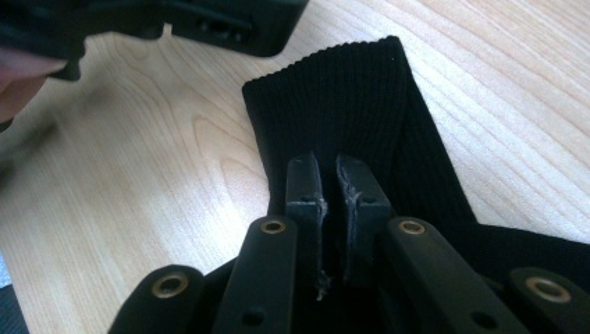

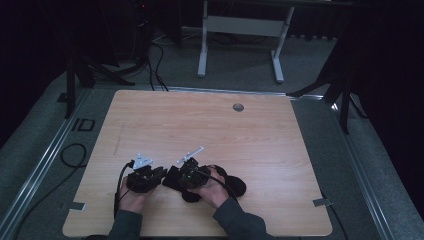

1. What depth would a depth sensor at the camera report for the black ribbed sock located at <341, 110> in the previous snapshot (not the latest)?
116 mm
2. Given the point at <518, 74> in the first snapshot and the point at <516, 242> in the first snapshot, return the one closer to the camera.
the point at <516, 242> in the first snapshot
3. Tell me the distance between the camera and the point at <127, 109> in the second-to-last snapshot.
164 mm
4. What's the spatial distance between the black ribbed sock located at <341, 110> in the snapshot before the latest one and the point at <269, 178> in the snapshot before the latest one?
39 mm
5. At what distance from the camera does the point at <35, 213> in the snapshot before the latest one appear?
161 mm
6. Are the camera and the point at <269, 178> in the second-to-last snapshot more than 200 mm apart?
nope
